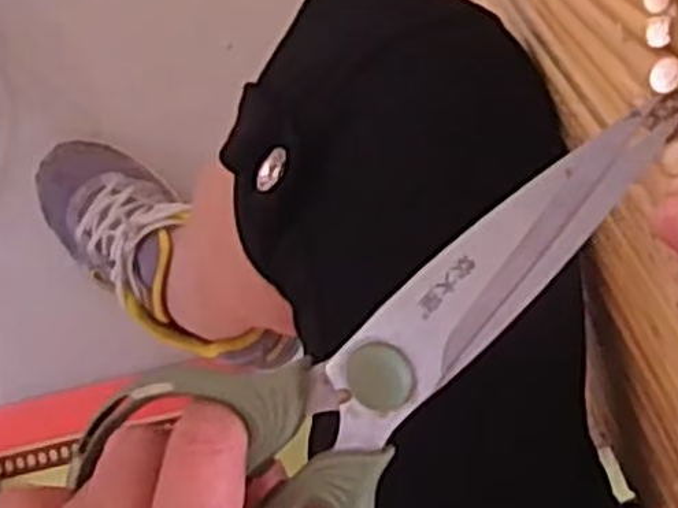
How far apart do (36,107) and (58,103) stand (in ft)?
0.061

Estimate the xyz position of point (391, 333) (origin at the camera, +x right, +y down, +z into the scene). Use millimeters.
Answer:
(13, 20, 225)

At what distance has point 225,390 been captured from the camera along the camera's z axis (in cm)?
24.9

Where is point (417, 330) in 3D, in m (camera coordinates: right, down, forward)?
(0.019, 0.019, 0.223)

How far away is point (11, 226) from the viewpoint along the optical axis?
827mm

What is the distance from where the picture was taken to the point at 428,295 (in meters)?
0.220

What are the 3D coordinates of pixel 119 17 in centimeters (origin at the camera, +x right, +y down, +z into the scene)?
(-18.4, -19.9, 81.0)

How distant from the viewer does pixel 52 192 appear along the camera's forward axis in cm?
77.0

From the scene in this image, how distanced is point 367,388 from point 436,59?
156 mm

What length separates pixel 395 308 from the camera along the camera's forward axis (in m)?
0.223

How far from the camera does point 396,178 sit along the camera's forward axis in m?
0.349

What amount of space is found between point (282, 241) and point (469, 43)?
0.333 feet

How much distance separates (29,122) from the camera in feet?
2.683

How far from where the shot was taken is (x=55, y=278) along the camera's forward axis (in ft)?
2.781

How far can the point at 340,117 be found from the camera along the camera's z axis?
13.16 inches

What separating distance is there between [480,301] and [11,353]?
709mm
